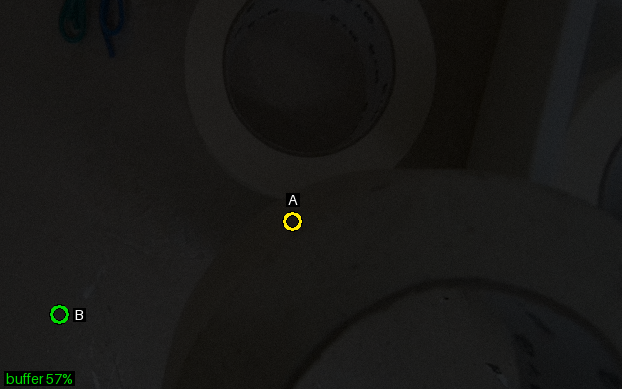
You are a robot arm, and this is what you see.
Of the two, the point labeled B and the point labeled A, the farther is the point labeled B.
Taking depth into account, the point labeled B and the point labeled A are 19.2 cm apart.
